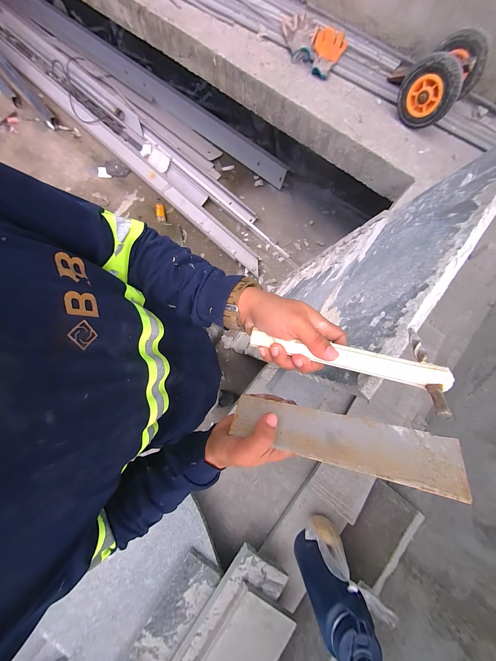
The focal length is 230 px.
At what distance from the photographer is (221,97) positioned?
60.52 inches

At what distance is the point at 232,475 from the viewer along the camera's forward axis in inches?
24.38

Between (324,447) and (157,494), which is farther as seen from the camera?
(157,494)

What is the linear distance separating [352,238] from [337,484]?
2.488 ft

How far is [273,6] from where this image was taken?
3.095 feet

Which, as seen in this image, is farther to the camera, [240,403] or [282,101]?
[282,101]

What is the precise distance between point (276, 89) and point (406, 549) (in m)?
1.47

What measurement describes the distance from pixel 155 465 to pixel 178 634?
1.465 ft

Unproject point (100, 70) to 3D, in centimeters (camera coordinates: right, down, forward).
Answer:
(-107.6, -189.7, 163.8)

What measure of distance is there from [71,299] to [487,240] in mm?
1159

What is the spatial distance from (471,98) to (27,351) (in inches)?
59.07

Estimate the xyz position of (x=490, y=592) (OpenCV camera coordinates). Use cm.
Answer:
(35.4, 38.3, 33.5)

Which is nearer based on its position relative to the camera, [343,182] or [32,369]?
[32,369]

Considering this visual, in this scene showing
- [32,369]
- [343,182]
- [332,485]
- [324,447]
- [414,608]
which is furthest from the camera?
[343,182]

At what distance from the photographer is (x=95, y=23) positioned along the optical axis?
1.56 metres

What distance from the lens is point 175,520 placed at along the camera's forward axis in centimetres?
51.8

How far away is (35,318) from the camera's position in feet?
0.55

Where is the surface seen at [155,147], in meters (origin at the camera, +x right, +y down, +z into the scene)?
(-0.655, -1.302, 1.600)

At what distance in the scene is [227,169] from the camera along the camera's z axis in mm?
1645

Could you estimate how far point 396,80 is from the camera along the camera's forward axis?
2.744 feet

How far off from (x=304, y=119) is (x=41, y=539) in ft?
4.25

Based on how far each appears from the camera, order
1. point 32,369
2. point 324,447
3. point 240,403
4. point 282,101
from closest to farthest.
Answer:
point 32,369, point 324,447, point 240,403, point 282,101

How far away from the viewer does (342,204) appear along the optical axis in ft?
5.05
